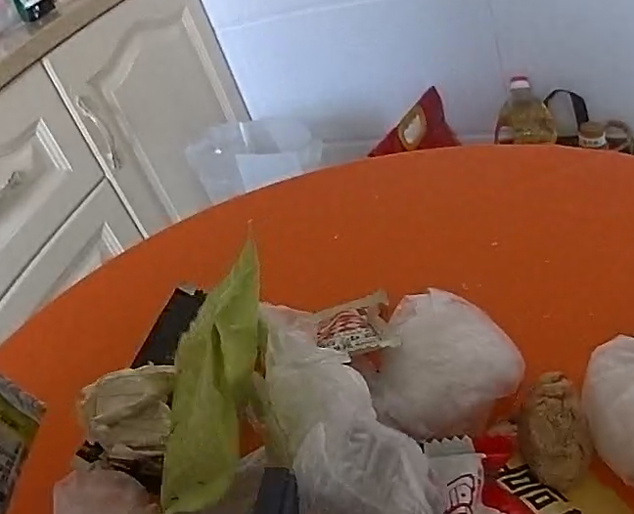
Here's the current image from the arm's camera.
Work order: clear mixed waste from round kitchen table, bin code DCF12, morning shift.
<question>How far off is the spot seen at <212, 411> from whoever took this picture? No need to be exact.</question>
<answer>14 centimetres</answer>
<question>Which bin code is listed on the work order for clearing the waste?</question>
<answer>DCF12</answer>
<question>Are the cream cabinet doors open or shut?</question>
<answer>shut</answer>
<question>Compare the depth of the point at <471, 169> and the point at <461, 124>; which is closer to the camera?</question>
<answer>The point at <471, 169></answer>
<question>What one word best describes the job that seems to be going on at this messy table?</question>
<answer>sorting</answer>
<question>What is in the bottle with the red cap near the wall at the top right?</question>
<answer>oil</answer>
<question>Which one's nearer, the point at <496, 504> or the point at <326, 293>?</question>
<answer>The point at <496, 504></answer>
